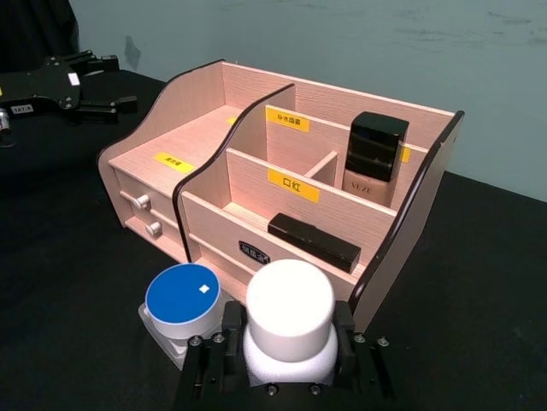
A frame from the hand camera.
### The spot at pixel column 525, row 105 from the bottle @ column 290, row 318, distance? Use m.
0.405m.

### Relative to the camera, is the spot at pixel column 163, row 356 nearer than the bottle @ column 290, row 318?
No.

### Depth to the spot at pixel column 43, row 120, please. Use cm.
61.7cm.

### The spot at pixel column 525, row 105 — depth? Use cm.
37.4cm.

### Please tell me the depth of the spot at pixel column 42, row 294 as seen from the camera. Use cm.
30.9cm.

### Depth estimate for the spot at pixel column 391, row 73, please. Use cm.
44.7cm.

